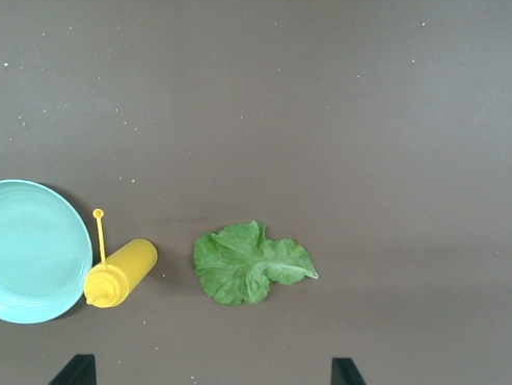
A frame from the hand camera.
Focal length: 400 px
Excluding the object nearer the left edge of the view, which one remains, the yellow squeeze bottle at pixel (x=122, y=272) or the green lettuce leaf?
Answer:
the green lettuce leaf
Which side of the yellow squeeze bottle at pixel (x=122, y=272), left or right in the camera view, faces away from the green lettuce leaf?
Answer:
left
